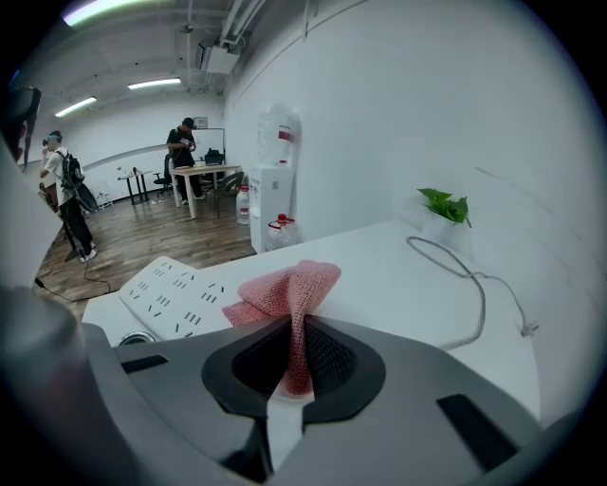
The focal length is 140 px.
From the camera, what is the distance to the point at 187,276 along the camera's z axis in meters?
0.139

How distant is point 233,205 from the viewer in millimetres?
2657

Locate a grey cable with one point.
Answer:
(483, 300)

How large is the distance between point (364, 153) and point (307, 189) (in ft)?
1.650

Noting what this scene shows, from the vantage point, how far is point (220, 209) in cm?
242.8

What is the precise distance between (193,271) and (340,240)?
0.284m

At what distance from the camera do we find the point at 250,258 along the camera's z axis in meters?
0.228

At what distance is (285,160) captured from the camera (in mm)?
1068

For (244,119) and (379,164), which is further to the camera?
(244,119)

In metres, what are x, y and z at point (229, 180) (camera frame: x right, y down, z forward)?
(-1.268, -1.113, 2.252)

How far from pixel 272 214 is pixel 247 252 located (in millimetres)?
581

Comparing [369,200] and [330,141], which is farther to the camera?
[330,141]

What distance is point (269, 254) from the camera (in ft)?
0.801

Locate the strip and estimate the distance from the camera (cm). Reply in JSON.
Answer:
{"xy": [175, 294], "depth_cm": 11.6}

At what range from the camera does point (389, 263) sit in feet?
0.900

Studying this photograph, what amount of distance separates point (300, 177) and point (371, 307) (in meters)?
1.097

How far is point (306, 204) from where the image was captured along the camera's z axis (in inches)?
43.12

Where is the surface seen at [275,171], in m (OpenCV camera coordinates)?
(-0.197, -0.555, 1.017)

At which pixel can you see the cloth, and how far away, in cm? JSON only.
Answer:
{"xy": [289, 289], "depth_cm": 11.6}

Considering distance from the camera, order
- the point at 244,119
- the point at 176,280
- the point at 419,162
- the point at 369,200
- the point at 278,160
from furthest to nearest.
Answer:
the point at 244,119 > the point at 278,160 > the point at 369,200 > the point at 419,162 > the point at 176,280
